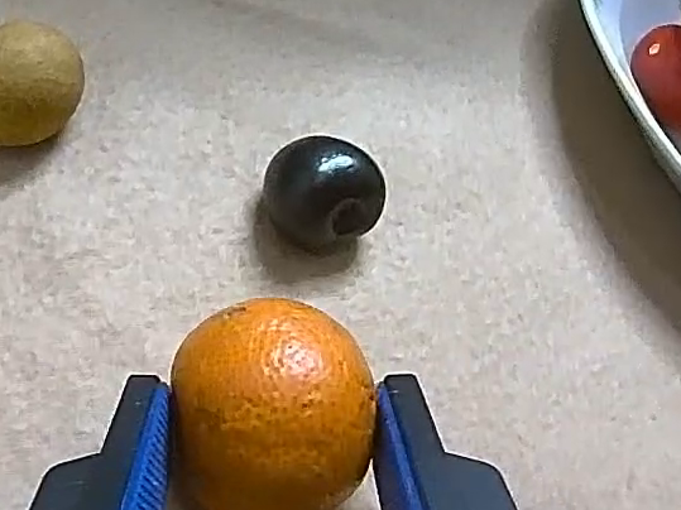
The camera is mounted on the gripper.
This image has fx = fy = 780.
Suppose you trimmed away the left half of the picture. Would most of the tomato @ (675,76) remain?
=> yes
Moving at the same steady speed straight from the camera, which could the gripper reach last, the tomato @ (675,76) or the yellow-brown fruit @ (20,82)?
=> the tomato
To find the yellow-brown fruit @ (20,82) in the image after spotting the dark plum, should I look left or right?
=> left
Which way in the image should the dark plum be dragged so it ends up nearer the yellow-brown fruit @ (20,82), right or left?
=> left
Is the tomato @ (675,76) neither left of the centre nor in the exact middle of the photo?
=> yes
